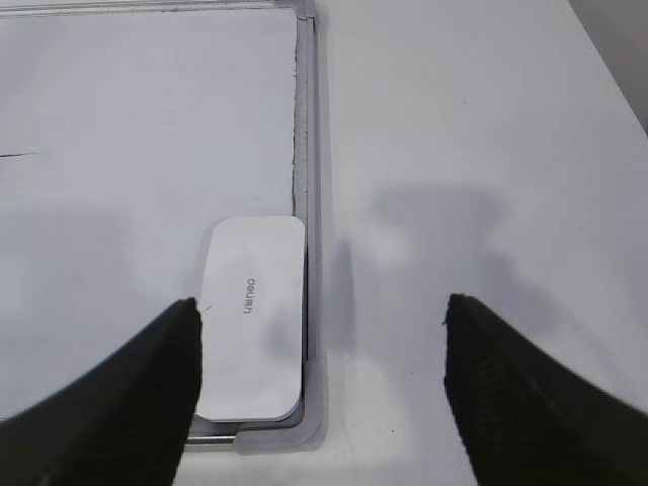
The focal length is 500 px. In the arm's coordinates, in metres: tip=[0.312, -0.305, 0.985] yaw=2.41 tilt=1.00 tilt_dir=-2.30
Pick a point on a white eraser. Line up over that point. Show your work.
White eraser: at (254, 317)
Spot straight below the gripper: (319, 452)
Offset right in the image ≈ -0.037 m
Offset up in the image ≈ 0.066 m
Image right, in the arm's axes = (cos(yaw), sin(yaw)) = (cos(2.41), sin(2.41)) = (-0.744, 0.668)
Image up, in the arm's axes = (-sin(yaw), cos(yaw)) = (-0.668, -0.744)
Move = offset right * image right + offset up * image up = -0.037 * (-0.744, 0.668) + 0.066 * (-0.668, -0.744) = (-0.017, -0.074) m
New position = tip + move = (0.312, -0.305) + (-0.017, -0.074) = (0.295, -0.379) m
Distance to move = sqrt((-0.017)^2 + (-0.074)^2) = 0.076 m
Lined up before moving (within 0.02 m)? 0.076 >= 0.02, so no
